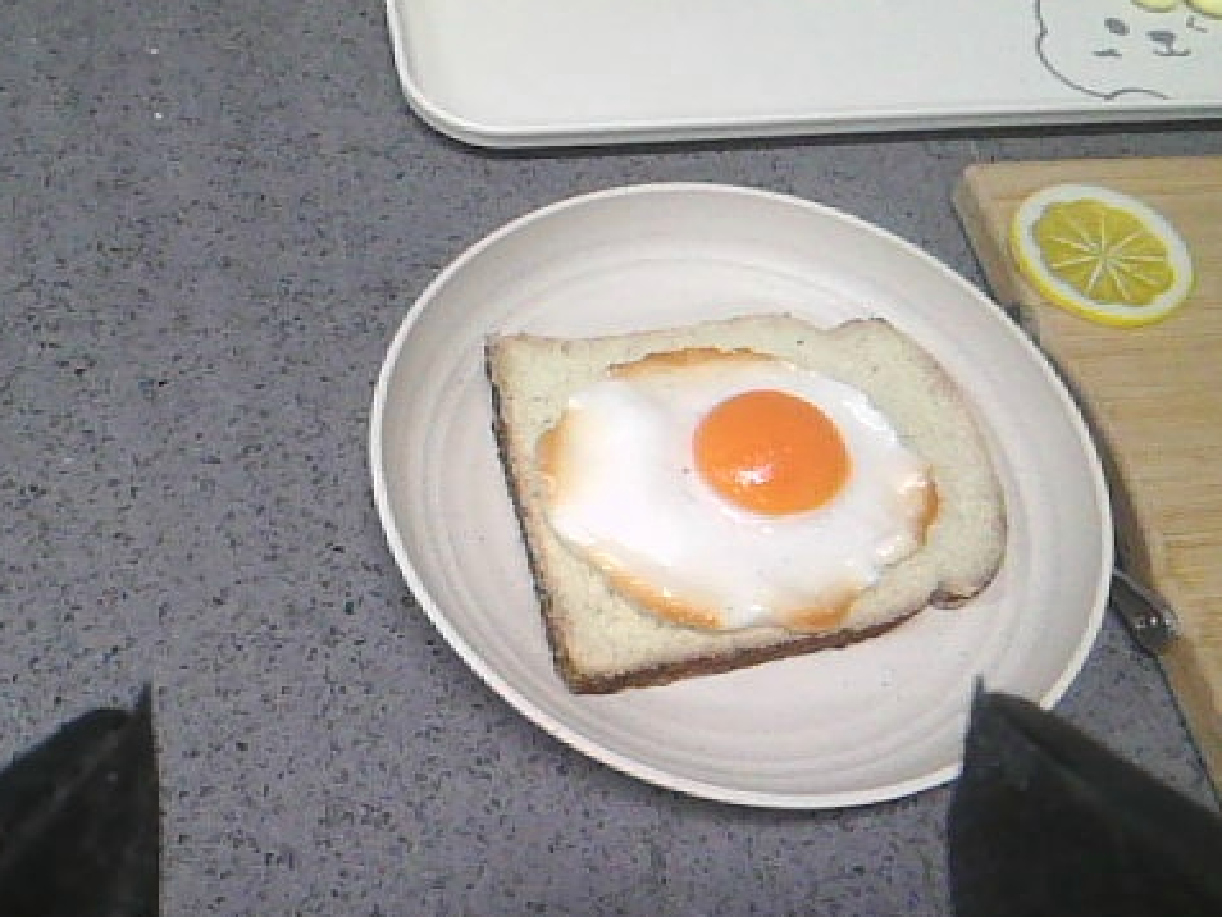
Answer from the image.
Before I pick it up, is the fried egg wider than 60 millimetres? Yep.
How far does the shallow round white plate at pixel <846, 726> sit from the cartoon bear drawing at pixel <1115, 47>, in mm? Looks like 320 millimetres.
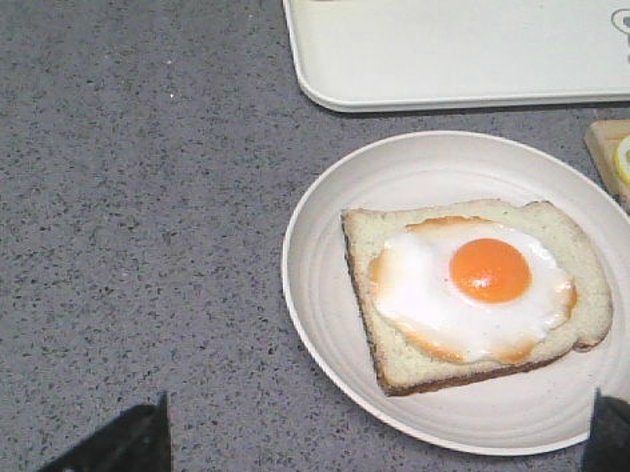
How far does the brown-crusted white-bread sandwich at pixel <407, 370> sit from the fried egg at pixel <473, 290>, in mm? Looks like 54 millimetres.
